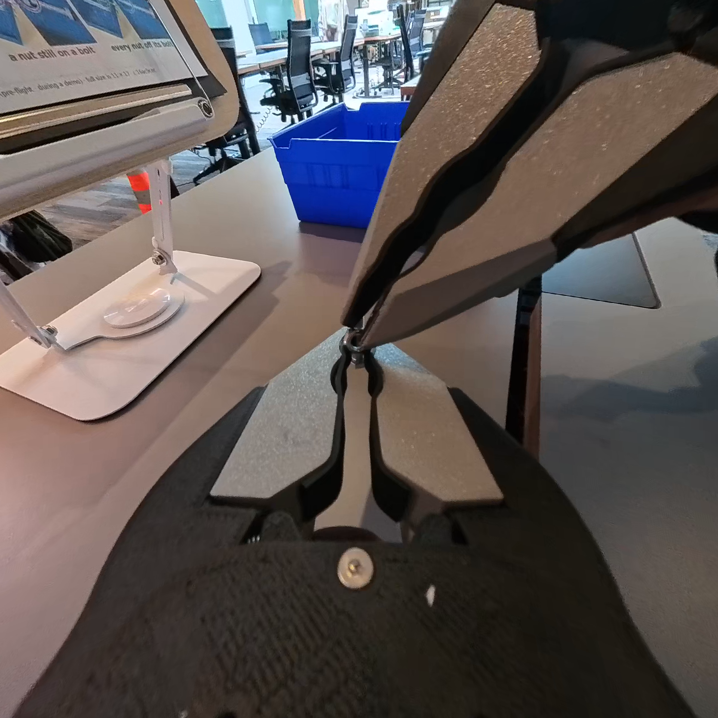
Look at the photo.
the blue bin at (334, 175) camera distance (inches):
14
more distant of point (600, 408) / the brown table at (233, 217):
brown table at (233, 217)
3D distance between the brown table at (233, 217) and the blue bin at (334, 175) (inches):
8
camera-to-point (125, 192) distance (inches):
118
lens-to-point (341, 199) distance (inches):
15
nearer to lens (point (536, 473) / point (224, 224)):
point (536, 473)
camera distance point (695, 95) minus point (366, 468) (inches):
-5
